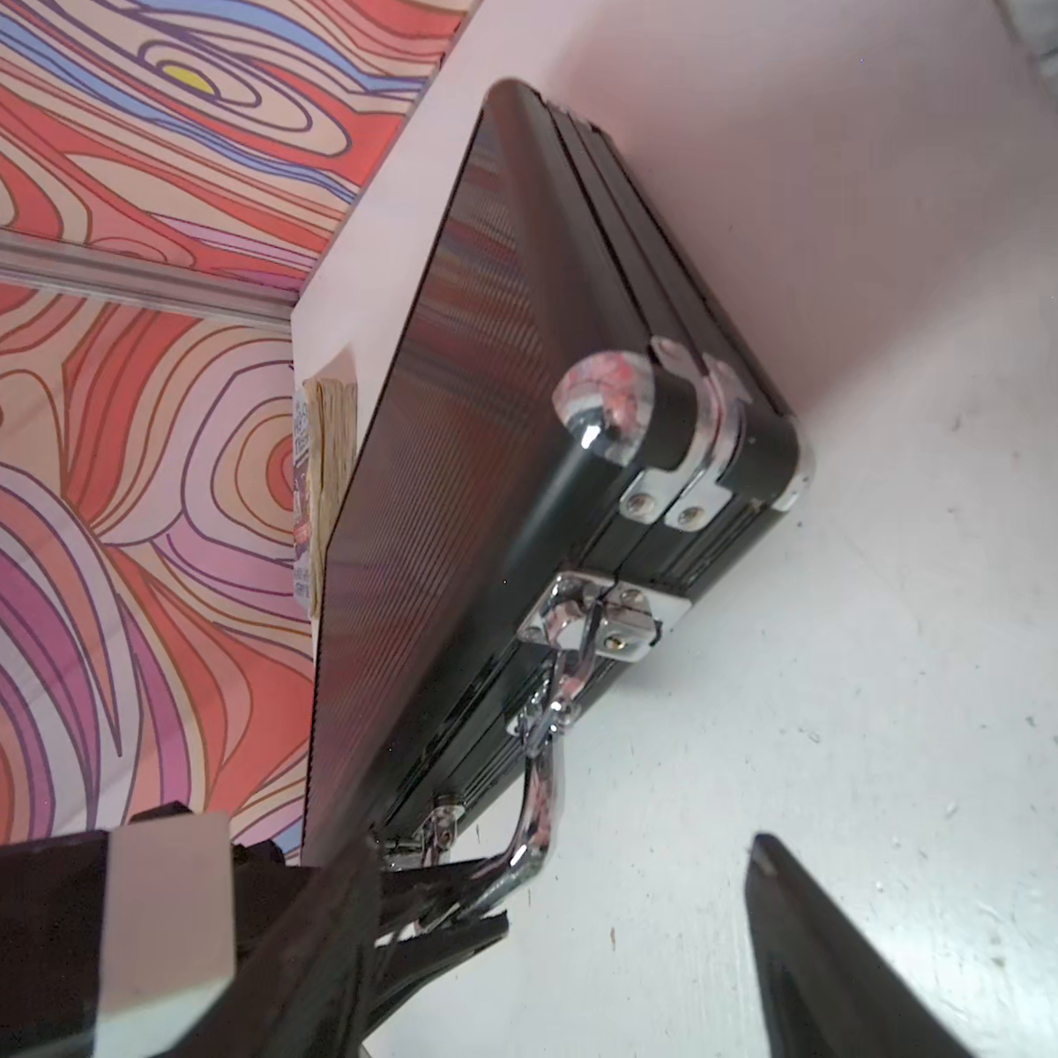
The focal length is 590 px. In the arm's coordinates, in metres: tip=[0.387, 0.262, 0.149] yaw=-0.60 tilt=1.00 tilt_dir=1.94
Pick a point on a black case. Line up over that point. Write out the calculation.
Black case: at (495, 490)
Going straight down, the gripper lands at: (922, 720)
Offset right in the image ≈ -0.055 m
Offset up in the image ≈ 0.061 m
Image right, in the arm's axes = (cos(yaw), sin(yaw)) = (cos(-0.60), sin(-0.60)) = (0.825, -0.565)
Image up, in the arm's axes = (-sin(yaw), cos(yaw)) = (0.565, 0.825)
Move = offset right × image right + offset up × image up = -0.055 × (0.825, -0.565) + 0.061 × (0.565, 0.825) = (-0.011, 0.081) m
Target = tip + move = (0.387, 0.262) + (-0.011, 0.081) = (0.376, 0.343) m
Length of the move = √((-0.011)² + 0.081²) = 0.082 m
Lined up before the move (within 0.02 m)? 0.082 ≥ 0.02, so no
